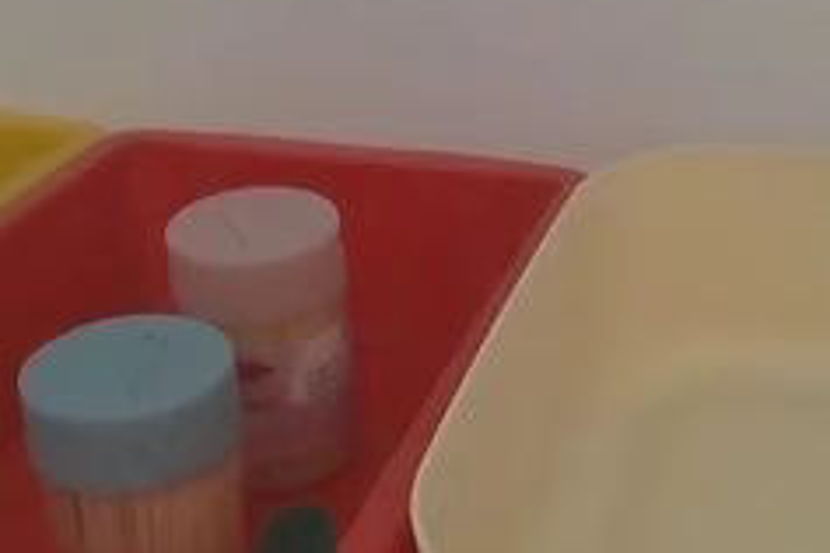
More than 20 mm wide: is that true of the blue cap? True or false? True
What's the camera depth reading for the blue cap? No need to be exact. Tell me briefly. Somewhere near 312 mm.
